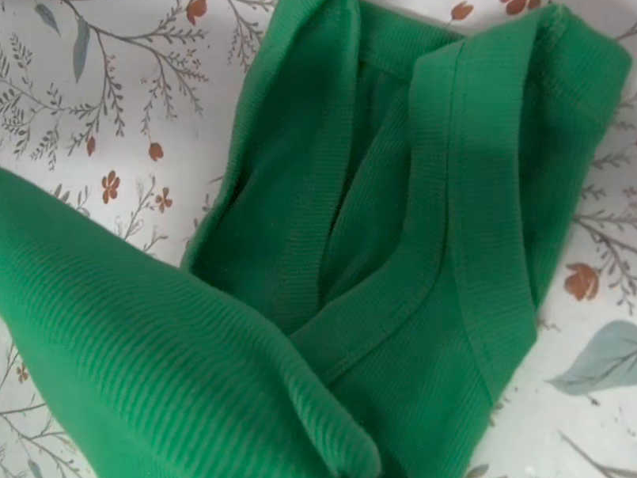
In this image, which is closer: pixel [503, 430] or pixel [253, 220]?
=> pixel [503, 430]
Can you see whether pixel [248, 154] or pixel [194, 400] is farther from the camera?
=> pixel [248, 154]
Pixel [262, 172] and pixel [570, 129]: which is further from the camera?
=> pixel [262, 172]
What's the z-distance of pixel [70, 60] from the camera?
=> 34.3 centimetres
Next, the distance between pixel [248, 154] and pixel [262, 172].
=> 0.9 centimetres
